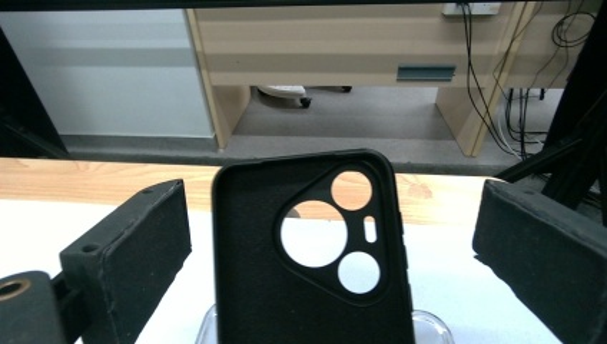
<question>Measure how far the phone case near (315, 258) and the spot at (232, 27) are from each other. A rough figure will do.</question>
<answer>Somewhere around 46 inches.</answer>
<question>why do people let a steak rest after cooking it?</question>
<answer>resting helps the meat hold on to its juices when you cut it.</answer>
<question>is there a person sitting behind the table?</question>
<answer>no, nobody can be seen there.</answer>
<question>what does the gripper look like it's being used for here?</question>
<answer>picking up or placing a phone case</answer>
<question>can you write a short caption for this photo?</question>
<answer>a black phone case stands upright between two dark gripper jaws, with an office in the background.</answer>
